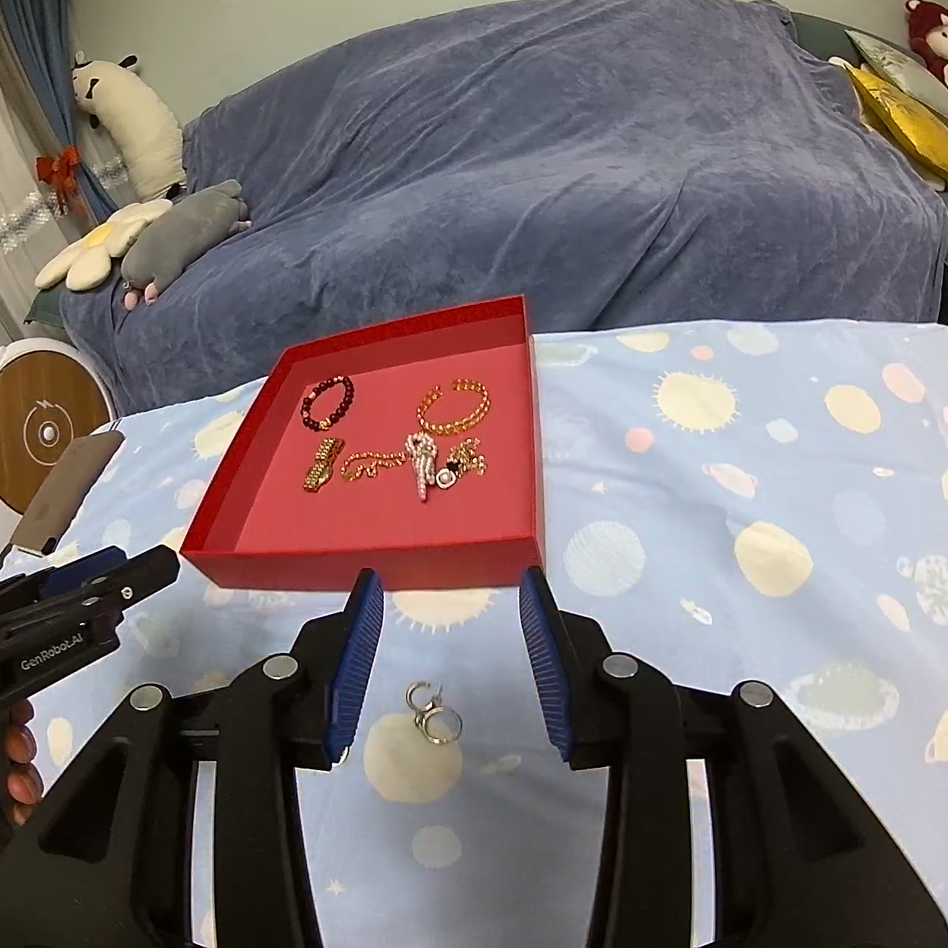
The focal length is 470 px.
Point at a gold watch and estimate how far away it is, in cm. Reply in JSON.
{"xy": [320, 464], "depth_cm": 36.3}
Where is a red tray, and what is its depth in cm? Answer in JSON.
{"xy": [384, 518], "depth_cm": 31.5}
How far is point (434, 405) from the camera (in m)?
0.382
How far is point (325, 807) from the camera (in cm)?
18.5
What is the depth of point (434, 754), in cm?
19.8
